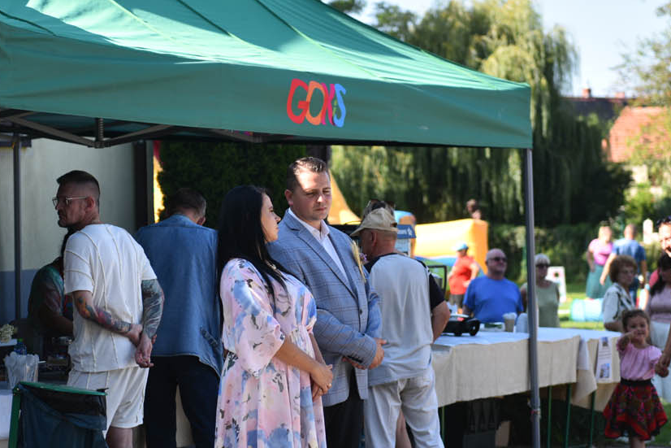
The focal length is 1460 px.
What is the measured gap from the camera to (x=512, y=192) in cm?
3590

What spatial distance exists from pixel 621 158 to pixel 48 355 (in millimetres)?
35087

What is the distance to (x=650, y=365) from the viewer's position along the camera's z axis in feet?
32.5

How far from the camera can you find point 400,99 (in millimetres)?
8844

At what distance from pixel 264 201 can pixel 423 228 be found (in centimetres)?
2434

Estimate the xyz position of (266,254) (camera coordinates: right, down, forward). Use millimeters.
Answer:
(-265, 116, 5618)

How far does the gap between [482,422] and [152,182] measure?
13.4ft

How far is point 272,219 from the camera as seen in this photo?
5.69 m

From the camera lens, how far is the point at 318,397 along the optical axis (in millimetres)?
5783

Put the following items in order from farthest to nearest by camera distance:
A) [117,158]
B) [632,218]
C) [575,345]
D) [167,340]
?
1. [632,218]
2. [117,158]
3. [575,345]
4. [167,340]

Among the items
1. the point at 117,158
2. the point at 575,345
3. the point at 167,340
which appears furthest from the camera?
the point at 117,158

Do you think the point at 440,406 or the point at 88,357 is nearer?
the point at 88,357

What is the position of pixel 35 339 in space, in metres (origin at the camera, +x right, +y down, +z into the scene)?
(-1.69, 0.65, 8.15)

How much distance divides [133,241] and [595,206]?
3123 centimetres

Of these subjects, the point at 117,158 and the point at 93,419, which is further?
the point at 117,158

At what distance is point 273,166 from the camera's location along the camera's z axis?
15.4m

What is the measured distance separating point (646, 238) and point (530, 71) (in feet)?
33.5

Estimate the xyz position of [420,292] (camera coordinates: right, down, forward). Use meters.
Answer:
(0.47, 0.38, 8.13)

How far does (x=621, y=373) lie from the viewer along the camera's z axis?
10.1m

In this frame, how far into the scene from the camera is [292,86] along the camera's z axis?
7983 millimetres

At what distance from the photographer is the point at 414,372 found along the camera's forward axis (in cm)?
813

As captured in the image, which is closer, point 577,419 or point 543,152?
point 577,419

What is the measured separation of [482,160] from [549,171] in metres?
2.33
